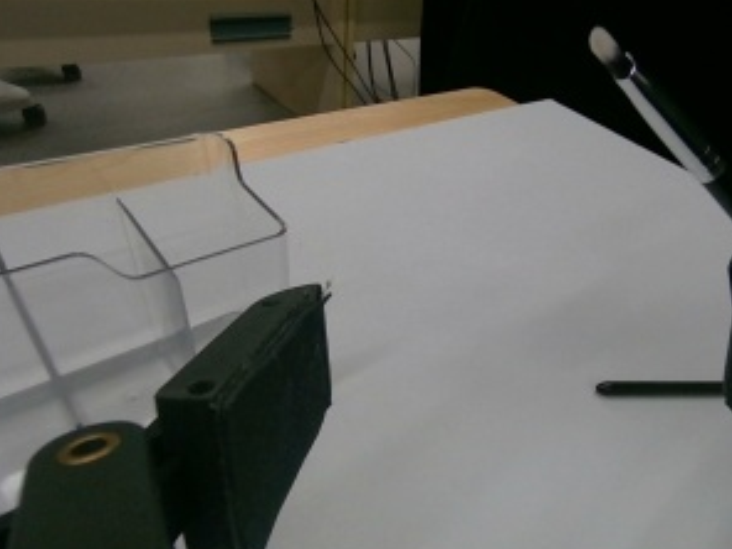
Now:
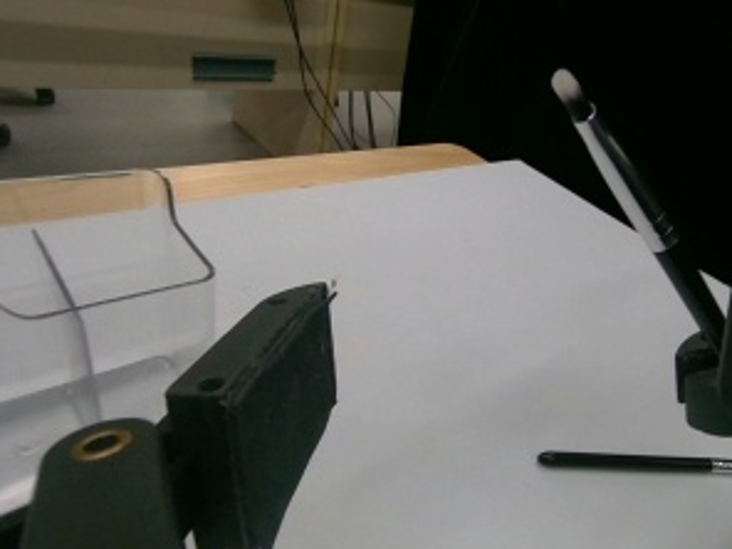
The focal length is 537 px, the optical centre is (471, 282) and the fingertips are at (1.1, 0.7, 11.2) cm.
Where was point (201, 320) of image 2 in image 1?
[278, 273]
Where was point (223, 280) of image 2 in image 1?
[292, 235]
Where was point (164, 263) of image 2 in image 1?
[238, 221]
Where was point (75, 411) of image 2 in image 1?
[169, 365]
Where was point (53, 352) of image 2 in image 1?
[155, 308]
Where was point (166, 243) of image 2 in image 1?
[237, 202]
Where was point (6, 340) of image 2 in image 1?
[116, 298]
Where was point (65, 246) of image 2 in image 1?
[147, 210]
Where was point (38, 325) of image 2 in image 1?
[142, 284]
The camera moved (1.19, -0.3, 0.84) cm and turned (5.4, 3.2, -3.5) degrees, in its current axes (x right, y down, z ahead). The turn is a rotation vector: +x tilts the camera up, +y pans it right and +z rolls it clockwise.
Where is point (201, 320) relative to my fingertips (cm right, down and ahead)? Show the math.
In image 1: (278, 273)
Lens distortion: small
Without the rotation = (278, 273) rotated by (-5.4, -3.2, 3.5) degrees = (242, 311)
Parallax in x = 242 - 201 = 41 px
Pixels from centre = 242 - 471 = -229 px
Depth = (focal length * move right - pixels from centre * move ahead) / parallax = (537 * 1.19 - (-229) * 0.84) / 41 = (639.03 - (-192.36)) / 41 = 831.39 / 41 = 20.3 cm
Right of the camera = (x - centre x) * depth / focal length = (201 - 471) * 20.3 / 537 = -10.2 cm
Down from the camera = (y - centre y) * depth / focal length = (320 - 282) * 20.3 / 537 = 1.4 cm
Offset = (right, down, depth) - fingertips = (-10.2, 1.4, 20.3) - (1.1, 0.7, 11.2) = (-11.3, 0.7, 9.1) cm
Between the fingers? no
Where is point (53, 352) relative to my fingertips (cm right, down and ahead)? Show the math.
In image 1: (155, 308)
Lens distortion: small
Without the rotation = (155, 308) rotated by (-5.4, -3.2, 3.5) degrees = (108, 340)
Parallax in x = 108 - 53 = 55 px
Pixels from centre = 108 - 471 = -363 px
Depth = (focal length * move right - pixels from centre * move ahead) / parallax = (537 * 1.19 - (-363) * 0.84) / 55 = (639.03 - (-304.92)) / 55 = 943.95 / 55 = 17.2 cm
Right of the camera: about -13.6 cm
Down from the camera: about 2.3 cm
Offset = (right, down, depth) - fingertips = (-13.6, 2.3, 17.2) - (1.1, 0.7, 11.2) = (-14.7, 1.6, 6.0) cm
Between the fingers? no
